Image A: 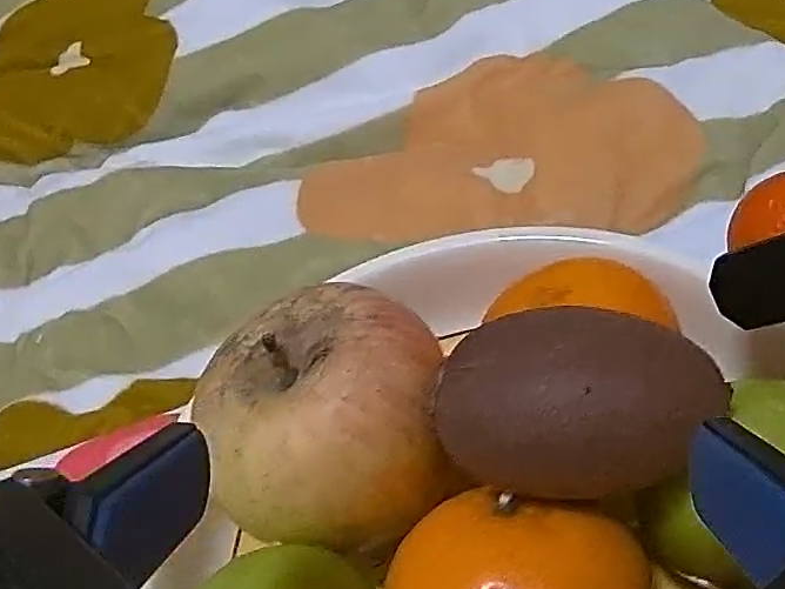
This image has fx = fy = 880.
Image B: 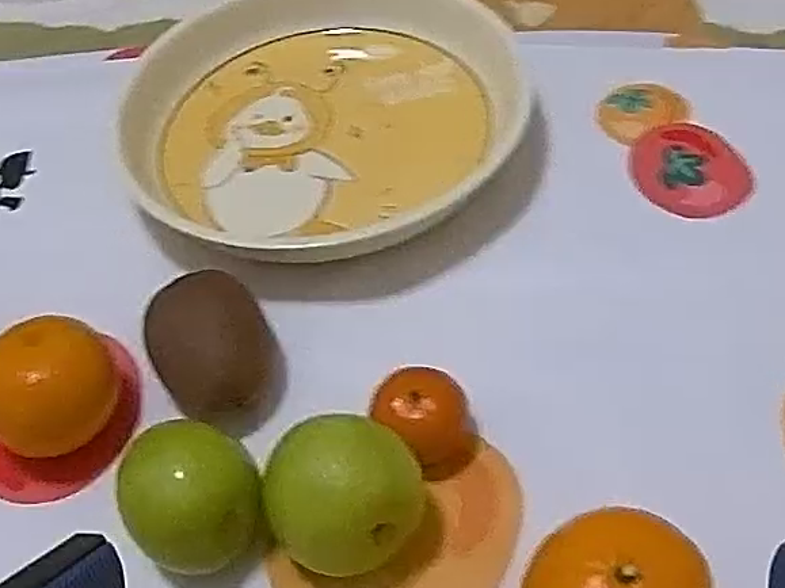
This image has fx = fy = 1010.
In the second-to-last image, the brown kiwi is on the right.
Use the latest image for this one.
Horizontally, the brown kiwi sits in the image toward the left.
